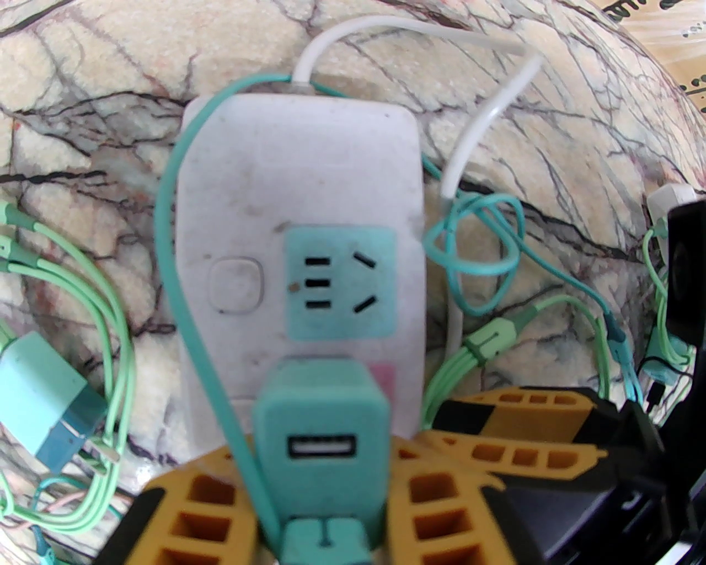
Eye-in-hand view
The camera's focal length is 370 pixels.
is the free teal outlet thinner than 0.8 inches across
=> no
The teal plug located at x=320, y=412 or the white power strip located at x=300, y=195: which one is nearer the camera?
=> teal plug
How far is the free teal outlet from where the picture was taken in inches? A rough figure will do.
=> 4
